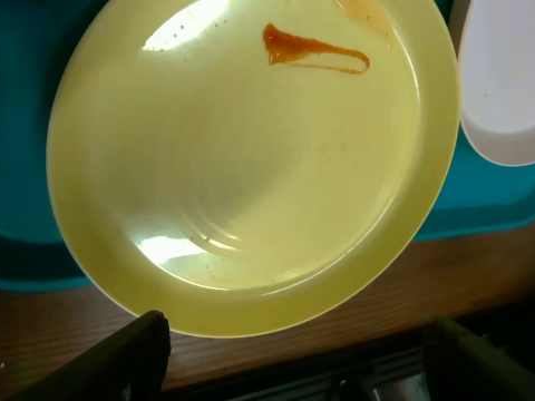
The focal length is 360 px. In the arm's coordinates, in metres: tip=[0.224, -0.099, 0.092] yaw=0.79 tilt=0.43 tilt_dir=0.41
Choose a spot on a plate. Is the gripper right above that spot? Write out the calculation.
Plate: pixel (246, 168)
Going straight down, the gripper lands at: (216, 165)
Offset right in the image ≈ 0.014 m
Offset up in the image ≈ -0.006 m
Image right, in the arm's axes = (cos(yaw), sin(yaw)) = (cos(0.79), sin(0.79)) = (0.704, 0.710)
Image up, in the arm's axes = (-sin(yaw), cos(yaw)) = (-0.710, 0.704)
Move = offset right · image right + offset up · image up = 0.014 · (0.704, 0.710) + (-0.006) · (-0.710, 0.704) = (0.014, 0.006) m
Goal = tip + move = (0.224, -0.099) + (0.014, 0.006) = (0.238, -0.093) m
Distance to move = √(0.014² + 0.006²) = 0.015 m
Lined up (within 0.02 m)? 0.015 < 0.02, so yes
